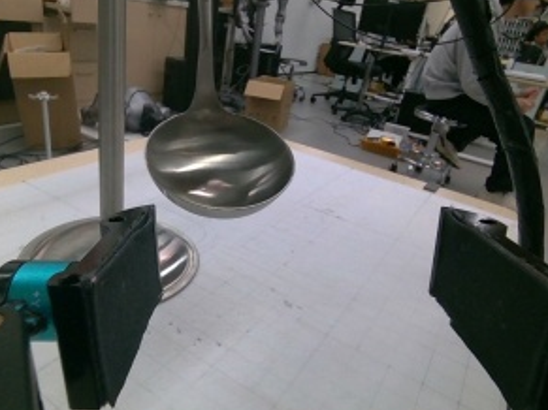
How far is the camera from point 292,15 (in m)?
4.710

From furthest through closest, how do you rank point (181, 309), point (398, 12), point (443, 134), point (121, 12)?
point (398, 12), point (443, 134), point (181, 309), point (121, 12)

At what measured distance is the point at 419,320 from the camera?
0.341 m

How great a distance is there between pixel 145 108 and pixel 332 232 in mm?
2396

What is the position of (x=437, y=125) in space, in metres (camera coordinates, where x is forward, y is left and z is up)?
(2.437, -0.954, 0.467)

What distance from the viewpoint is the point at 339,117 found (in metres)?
4.217

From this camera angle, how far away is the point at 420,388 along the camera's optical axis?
27.5cm

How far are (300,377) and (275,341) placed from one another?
34 millimetres

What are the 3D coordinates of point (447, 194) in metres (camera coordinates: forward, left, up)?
(0.656, -0.272, 0.016)

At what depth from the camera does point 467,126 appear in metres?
2.349

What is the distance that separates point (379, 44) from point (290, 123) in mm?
1396

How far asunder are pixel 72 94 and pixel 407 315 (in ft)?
7.380

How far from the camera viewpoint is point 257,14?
12.543ft

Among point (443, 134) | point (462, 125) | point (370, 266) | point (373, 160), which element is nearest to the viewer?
point (370, 266)

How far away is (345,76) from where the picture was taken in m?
4.731

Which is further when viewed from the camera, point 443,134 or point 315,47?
point 315,47

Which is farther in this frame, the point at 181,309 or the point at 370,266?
the point at 370,266

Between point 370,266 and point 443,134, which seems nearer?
point 370,266

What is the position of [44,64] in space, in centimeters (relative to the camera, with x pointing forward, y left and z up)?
(197.1, 113.6, 69.3)

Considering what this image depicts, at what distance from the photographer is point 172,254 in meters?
0.363

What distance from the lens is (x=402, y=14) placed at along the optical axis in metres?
3.628

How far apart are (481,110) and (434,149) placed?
487 mm

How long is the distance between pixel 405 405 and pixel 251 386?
9.9 centimetres
